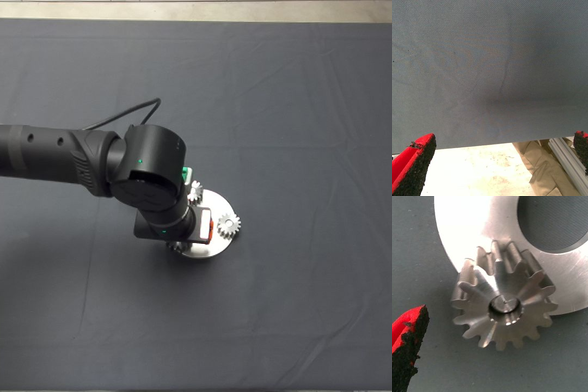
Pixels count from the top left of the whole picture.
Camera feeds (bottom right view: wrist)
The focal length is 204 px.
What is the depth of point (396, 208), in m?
0.112
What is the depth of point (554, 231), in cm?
12.4
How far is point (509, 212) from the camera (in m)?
0.111
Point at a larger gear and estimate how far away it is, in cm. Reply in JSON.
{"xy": [503, 293], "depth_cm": 9.2}
